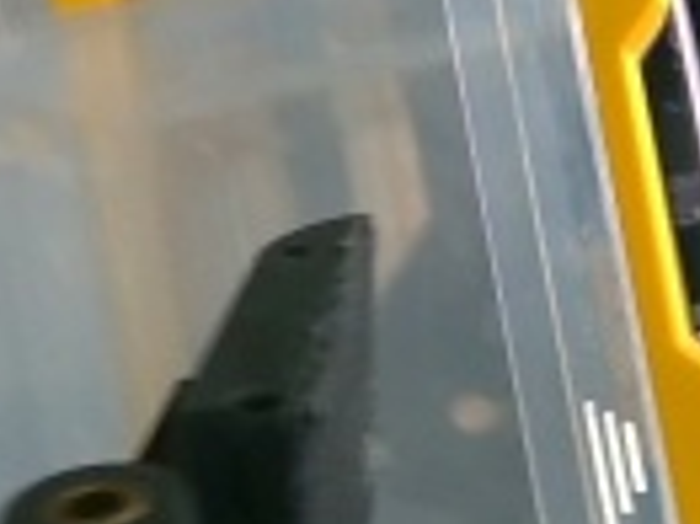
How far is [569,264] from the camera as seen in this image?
114 millimetres

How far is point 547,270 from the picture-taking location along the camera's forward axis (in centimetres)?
11.4

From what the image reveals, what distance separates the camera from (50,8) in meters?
0.225

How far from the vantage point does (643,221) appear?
0.200 m

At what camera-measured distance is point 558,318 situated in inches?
4.47

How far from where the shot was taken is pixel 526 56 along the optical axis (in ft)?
0.373

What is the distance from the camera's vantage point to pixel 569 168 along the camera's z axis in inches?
4.49

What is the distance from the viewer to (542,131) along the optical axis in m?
0.114
